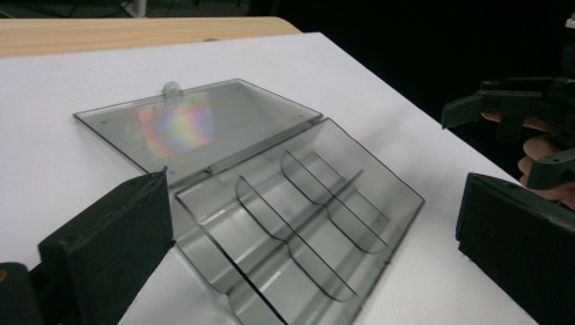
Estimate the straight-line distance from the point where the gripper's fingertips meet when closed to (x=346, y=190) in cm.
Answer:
20.1

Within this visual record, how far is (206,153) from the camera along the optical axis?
10.36 inches

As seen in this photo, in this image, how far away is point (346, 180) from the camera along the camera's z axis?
0.315 meters

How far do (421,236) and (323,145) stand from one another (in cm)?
13.9

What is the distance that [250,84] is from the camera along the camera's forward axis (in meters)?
0.360

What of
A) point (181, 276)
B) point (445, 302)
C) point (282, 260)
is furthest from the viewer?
point (445, 302)

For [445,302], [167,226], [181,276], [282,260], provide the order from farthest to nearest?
1. [445,302]
2. [282,260]
3. [181,276]
4. [167,226]

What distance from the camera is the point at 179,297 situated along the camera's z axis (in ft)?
0.588

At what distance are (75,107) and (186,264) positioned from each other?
16.4 cm

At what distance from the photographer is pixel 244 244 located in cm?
22.0

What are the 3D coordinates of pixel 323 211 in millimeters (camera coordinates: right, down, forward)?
(33, 46, 273)

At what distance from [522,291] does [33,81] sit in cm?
33.2

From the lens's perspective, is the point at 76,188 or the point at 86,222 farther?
the point at 76,188

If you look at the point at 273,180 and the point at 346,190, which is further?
the point at 346,190

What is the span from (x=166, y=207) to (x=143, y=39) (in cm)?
37.6

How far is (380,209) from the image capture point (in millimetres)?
308

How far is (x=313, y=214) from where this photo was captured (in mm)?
266

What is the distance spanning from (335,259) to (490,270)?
6.96 inches

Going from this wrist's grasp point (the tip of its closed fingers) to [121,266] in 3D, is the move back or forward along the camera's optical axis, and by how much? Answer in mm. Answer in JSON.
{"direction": "back", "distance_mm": 48}

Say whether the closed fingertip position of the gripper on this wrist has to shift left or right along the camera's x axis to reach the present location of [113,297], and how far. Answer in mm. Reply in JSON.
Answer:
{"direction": "left", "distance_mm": 48}

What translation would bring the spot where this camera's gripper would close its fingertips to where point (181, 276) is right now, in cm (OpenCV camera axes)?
(-7.8, 6.6, 7.4)

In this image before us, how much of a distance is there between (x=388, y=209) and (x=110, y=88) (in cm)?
29.9

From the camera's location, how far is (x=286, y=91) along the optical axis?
0.393 m

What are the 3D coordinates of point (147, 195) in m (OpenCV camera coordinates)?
(-0.036, 0.008, 0.075)

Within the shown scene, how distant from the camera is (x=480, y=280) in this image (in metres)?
0.297

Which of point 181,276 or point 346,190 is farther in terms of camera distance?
point 346,190

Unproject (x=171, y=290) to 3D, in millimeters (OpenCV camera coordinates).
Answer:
(-71, 79, 180)
